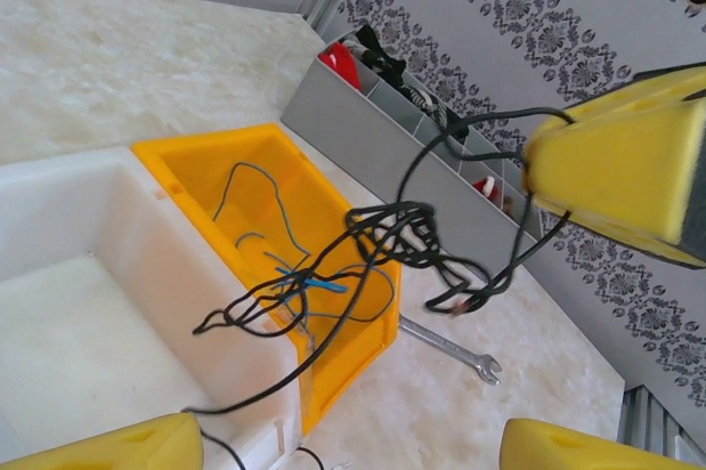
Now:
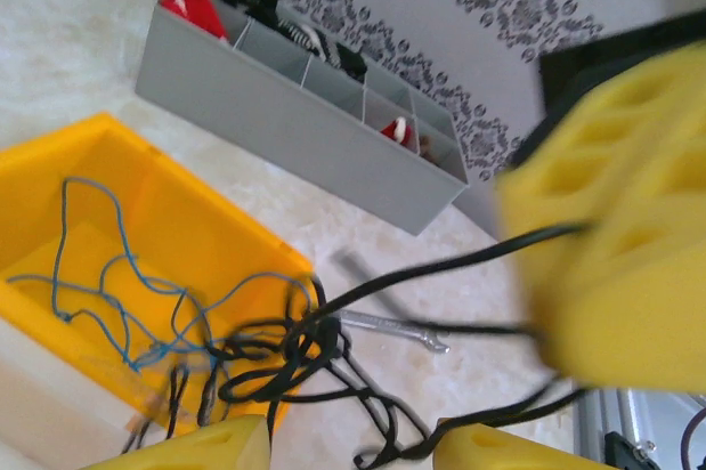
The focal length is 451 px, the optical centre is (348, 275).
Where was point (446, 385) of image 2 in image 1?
[491, 411]
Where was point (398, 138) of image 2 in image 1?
[486, 193]
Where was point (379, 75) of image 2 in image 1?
[477, 141]
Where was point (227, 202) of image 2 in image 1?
[347, 204]
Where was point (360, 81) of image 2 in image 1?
[461, 142]
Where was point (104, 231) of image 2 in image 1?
[244, 211]
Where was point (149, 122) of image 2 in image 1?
hidden
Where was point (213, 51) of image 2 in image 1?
[351, 97]
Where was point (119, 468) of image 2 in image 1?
on the gripper
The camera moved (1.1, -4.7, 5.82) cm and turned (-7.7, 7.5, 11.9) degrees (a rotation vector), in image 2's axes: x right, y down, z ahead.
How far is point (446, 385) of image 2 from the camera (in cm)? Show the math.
Same point in image 1: (491, 411)
Lens distortion: small
With the camera's turn undone = (491, 411) rotated by (7.7, -7.5, -11.9) degrees = (443, 320)
Parallax in y = 320 - 385 = -65 px
Pixels from centre = 320 - 275 = 45 px
Depth = (focal length * move down - pixels from centre * move ahead) / parallax = (451 * (-4.7) - 45 * 5.82) / (-65) = (-2119.7 - 261.9) / (-65) = -2381.6 / (-65) = 36.6 cm
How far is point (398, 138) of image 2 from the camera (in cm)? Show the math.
Same point in image 1: (486, 193)
Lens distortion: small
With the camera's turn undone = (486, 193) rotated by (7.7, -7.5, -11.9) degrees = (402, 111)
Parallax in y = 111 - 138 = -27 px
Pixels from centre = 111 - 275 = -164 px
Depth = (focal length * move down - pixels from centre * move ahead) / parallax = (451 * (-4.7) - (-164) * 5.82) / (-27) = (-2119.7 - (-954.48)) / (-27) = -1165.22 / (-27) = 43.2 cm
